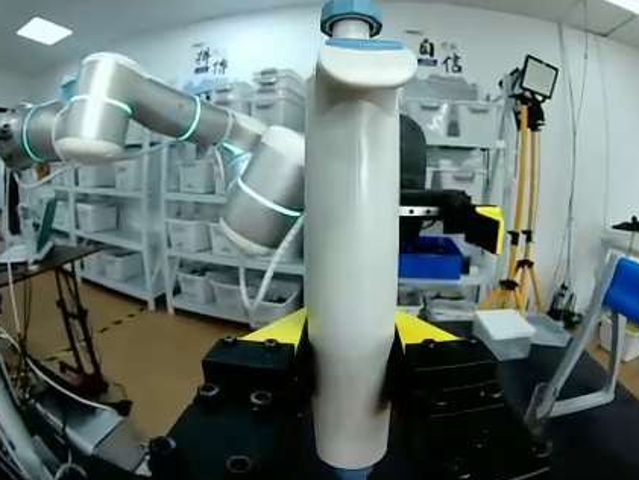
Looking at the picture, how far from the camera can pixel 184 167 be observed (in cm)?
216.5

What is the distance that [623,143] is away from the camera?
1.795 meters

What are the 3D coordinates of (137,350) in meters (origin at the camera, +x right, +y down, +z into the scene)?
(-1.195, 0.751, 1.769)

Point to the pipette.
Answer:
(355, 283)

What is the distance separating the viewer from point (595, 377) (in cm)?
40.0

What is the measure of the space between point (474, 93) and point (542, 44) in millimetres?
879

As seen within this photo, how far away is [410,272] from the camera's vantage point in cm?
182.1

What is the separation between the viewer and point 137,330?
2.012 metres

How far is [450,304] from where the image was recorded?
2031mm

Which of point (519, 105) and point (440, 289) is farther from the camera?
point (440, 289)

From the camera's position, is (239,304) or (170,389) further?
(239,304)

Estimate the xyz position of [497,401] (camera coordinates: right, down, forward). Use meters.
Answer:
(0.042, 0.042, 0.063)

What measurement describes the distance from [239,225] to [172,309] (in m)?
2.312

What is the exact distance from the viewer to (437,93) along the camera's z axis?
2110 millimetres

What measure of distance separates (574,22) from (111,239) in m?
4.514

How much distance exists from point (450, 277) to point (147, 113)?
68.47 inches

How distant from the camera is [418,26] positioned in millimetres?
2047
